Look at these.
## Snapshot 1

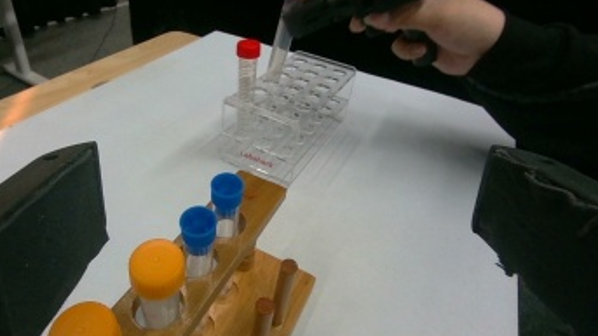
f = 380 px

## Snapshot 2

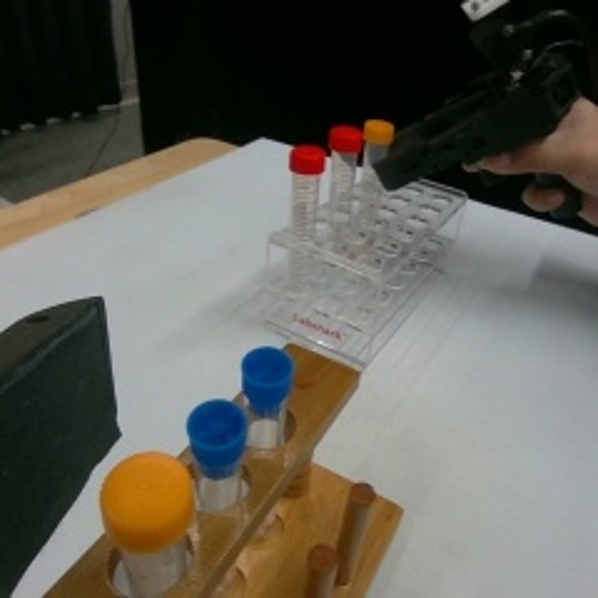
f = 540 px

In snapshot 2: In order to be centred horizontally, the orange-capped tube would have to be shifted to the right.
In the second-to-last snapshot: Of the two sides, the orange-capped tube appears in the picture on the left.
